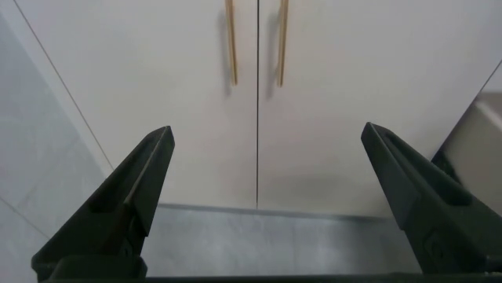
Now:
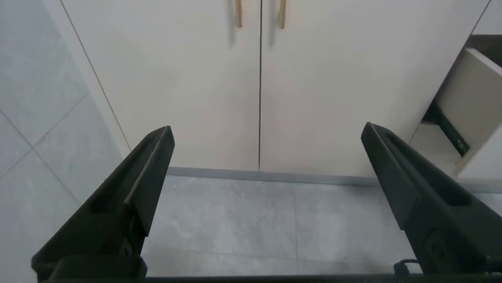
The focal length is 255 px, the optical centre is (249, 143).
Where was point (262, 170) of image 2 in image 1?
[260, 208]
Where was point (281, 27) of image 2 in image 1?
[280, 84]
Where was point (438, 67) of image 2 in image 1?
[447, 120]
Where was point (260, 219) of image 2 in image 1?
[258, 258]
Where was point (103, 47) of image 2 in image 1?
[90, 97]
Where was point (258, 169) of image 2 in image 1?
[255, 207]
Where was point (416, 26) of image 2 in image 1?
[425, 82]
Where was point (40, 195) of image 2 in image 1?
[23, 256]
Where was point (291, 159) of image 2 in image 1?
[290, 199]
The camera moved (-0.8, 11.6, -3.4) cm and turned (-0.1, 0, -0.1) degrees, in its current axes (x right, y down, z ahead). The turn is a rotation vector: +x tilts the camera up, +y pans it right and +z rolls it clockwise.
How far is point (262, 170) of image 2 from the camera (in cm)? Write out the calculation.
Match in image 1: (260, 208)
Lens distortion: small
Corrected for the turn = (260, 208) rotated by (0.1, 0, 0.1) degrees = (260, 208)
Disparity in y = 208 − 170 = 38 px
Pixels from centre = 208 − 143 = 65 px
Depth = (focal length × move down − pixels from centre × move ahead) ÷ disparity = (255 × 11.6 − 65 × (-3.4)) ÷ 38 = (2958 − (-221)) ÷ 38 = 3179 ÷ 38 = 83.7 cm
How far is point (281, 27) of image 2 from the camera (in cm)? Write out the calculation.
Match in image 1: (280, 84)
Lens distortion: small
Corrected for the turn = (280, 84) rotated by (0.1, 0, 0.1) degrees = (280, 84)
Disparity in y = 84 − 27 = 57 px
Pixels from centre = 84 − 143 = -59 px
Depth = (focal length × move down − pixels from centre × move ahead) ÷ disparity = (255 × 11.6 − (-59) × (-3.4)) ÷ 57 = (2958 − 200.6) ÷ 57 = 2757.4 ÷ 57 = 48.4 cm
